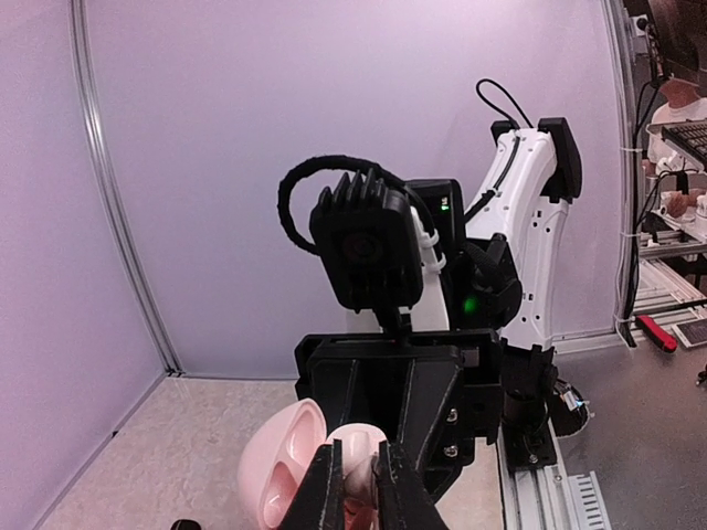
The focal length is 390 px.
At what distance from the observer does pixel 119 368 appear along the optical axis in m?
0.731

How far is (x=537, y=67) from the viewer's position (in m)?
0.531

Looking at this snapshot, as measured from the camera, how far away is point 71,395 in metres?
0.585

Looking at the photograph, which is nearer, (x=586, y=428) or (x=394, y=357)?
(x=394, y=357)

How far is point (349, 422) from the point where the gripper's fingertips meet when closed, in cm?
4.8

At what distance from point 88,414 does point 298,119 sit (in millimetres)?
702

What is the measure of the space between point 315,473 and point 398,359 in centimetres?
9.3

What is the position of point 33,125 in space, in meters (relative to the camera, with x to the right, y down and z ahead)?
(-0.615, -0.269, 0.535)

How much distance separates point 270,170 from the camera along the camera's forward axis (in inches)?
26.48

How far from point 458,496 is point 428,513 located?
46.5cm

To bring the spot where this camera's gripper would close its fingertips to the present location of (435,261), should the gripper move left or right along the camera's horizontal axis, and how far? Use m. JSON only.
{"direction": "right", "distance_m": 0.035}

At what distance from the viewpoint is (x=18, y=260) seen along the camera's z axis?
20.03 inches

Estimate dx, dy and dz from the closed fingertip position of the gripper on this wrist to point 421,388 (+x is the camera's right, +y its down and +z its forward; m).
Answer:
(0.024, -0.004, 0.050)

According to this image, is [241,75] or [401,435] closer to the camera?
[401,435]

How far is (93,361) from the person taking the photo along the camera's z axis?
66.0 centimetres

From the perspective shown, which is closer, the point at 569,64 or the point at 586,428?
the point at 586,428

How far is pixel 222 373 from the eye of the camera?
2.868 feet

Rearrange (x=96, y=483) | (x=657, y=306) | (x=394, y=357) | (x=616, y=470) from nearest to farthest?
1. (x=394, y=357)
2. (x=616, y=470)
3. (x=96, y=483)
4. (x=657, y=306)

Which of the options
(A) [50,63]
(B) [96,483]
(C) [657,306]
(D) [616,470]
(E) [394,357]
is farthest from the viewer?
(C) [657,306]

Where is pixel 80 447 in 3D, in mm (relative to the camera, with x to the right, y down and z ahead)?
(-536, 355, 572)

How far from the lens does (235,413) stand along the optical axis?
2.204 ft

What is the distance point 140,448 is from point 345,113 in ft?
2.306

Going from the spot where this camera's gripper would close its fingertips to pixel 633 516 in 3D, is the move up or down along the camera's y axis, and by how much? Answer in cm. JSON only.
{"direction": "down", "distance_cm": 25.0}

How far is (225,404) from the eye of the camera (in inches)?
27.65

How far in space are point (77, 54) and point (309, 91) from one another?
559 millimetres

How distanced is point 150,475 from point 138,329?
0.382m

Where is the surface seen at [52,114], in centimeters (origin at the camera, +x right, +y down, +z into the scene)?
(-60.8, -30.5, 57.9)
